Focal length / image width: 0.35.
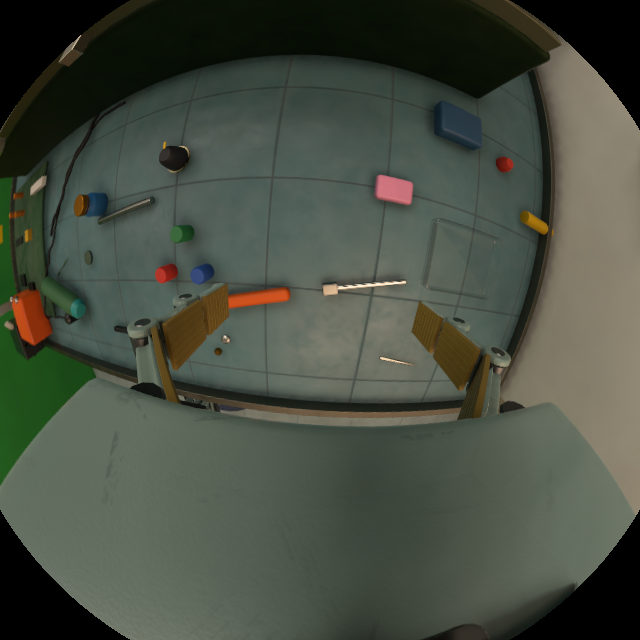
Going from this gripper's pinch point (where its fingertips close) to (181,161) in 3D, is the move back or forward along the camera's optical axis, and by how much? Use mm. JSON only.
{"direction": "forward", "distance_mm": 57}

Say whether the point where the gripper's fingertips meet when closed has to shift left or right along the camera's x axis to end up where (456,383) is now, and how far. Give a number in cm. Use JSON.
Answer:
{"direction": "right", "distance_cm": 8.8}

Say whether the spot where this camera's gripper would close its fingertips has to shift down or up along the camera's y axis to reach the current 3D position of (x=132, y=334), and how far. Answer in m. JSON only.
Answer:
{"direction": "down", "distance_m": 0.019}

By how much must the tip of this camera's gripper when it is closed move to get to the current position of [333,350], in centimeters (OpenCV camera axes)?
(2.2, 6.8, 21.7)

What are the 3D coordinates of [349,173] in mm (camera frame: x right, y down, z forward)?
(46, -227, 294)

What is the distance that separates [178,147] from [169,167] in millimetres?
38

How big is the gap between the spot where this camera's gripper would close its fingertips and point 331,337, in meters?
0.211

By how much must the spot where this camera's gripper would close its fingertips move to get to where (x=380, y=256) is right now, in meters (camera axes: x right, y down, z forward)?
(0.096, -0.093, 0.148)

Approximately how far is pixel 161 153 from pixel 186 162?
5.1 cm

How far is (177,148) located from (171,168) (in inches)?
1.46

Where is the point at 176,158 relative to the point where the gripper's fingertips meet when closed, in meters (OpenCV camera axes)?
(-0.235, -0.250, 0.043)

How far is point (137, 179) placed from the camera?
0.894 feet

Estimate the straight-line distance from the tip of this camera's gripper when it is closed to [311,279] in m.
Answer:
0.173

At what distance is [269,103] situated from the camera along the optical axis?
239 millimetres

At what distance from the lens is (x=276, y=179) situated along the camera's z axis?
297mm

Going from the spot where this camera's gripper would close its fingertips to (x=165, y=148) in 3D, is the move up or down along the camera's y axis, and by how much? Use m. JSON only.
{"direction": "up", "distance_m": 0.264}

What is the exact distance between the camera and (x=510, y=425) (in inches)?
1.15

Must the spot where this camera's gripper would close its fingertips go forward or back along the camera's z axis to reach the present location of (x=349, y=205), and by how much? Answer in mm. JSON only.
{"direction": "forward", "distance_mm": 115}

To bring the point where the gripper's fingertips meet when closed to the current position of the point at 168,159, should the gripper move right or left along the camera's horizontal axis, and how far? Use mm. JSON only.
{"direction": "left", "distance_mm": 244}

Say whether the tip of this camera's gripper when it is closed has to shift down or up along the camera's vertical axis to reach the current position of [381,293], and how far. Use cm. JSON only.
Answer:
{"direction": "up", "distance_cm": 3.4}
